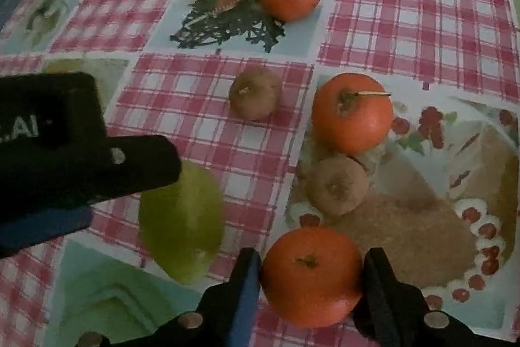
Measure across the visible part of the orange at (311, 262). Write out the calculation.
Physical size ≈ 3.8 cm
Opposite edges: (311, 226), (311, 329)
Apparent size = 329 - 226 = 103 px
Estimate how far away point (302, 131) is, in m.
0.168
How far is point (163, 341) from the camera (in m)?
0.067
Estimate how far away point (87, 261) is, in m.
0.154
